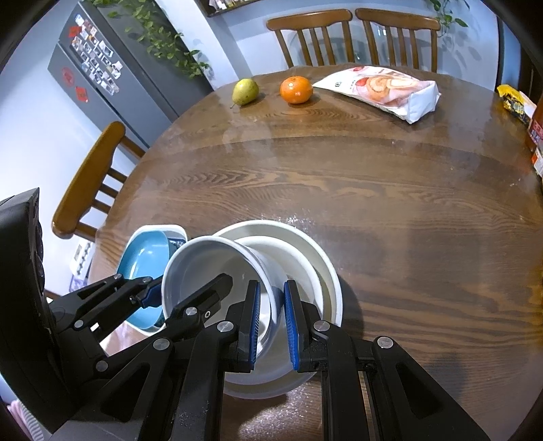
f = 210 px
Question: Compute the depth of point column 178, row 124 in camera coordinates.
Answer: 50 cm

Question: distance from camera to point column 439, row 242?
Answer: 16 cm

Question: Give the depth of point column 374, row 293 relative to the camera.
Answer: 17 cm

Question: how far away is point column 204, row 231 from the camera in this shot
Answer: 27 cm

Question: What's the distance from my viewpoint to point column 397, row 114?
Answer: 22 cm

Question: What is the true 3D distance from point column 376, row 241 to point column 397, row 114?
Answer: 19 cm

